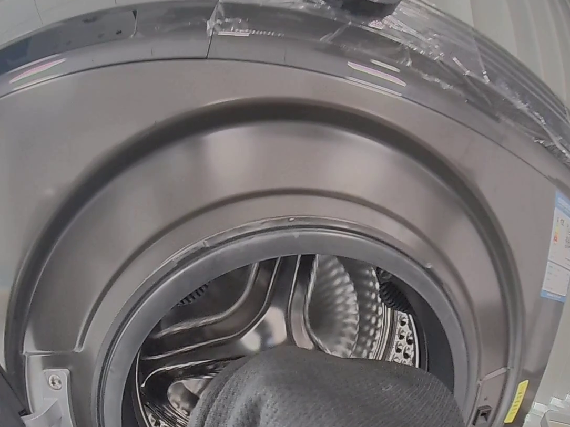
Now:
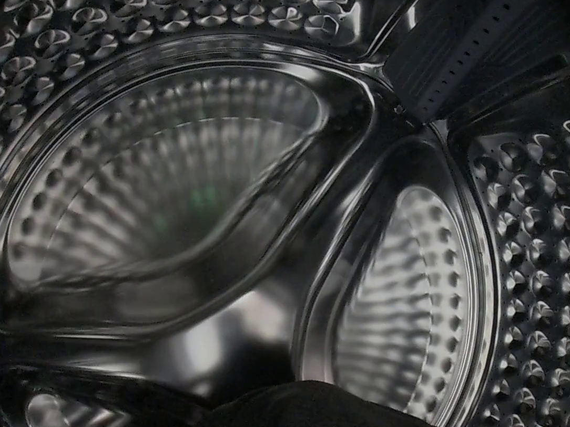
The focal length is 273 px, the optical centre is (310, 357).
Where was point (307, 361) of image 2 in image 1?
[295, 333]
